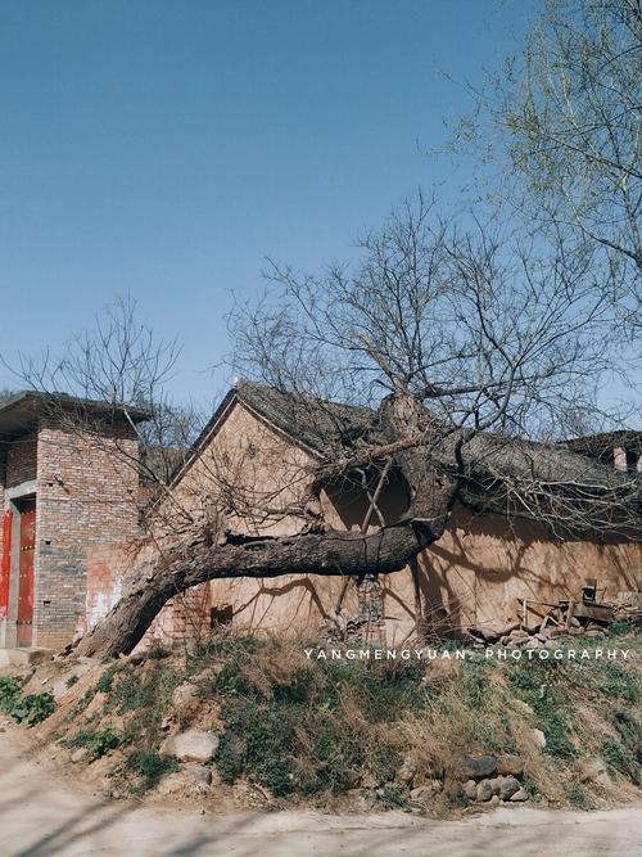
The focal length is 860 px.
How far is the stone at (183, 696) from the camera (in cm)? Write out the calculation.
Edges: (172, 703), (198, 687)
Real size ≈ 33.7 cm
Apparent size = √((198 - 172)² + (703 - 687)²) = 31 px
Distance from the camera = focal length · real size / apparent size = 860 · 33.7 / 31 = 934.9 cm
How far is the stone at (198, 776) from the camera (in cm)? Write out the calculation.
Edges: (186, 771), (212, 776)
Real size ≈ 25.9 cm
Apparent size = √((212 - 186)² + (776 - 771)²) = 26 px
Distance from the camera = focal length · real size / apparent size = 860 · 25.9 / 26 = 856.7 cm
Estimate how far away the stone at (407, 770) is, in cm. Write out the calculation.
Edges: (413, 758), (399, 783)
Real size ≈ 29.3 cm
Apparent size = √((413 - 399)² + (783 - 758)²) = 29 px
Distance from the camera = focal length · real size / apparent size = 860 · 29.3 / 29 = 868.9 cm
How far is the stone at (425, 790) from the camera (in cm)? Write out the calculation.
Edges: (411, 800), (441, 782)
Real size ≈ 35.6 cm
Apparent size = √((441 - 411)² + (800 - 782)²) = 35 px
Distance from the camera = focal length · real size / apparent size = 860 · 35.6 / 35 = 874.7 cm
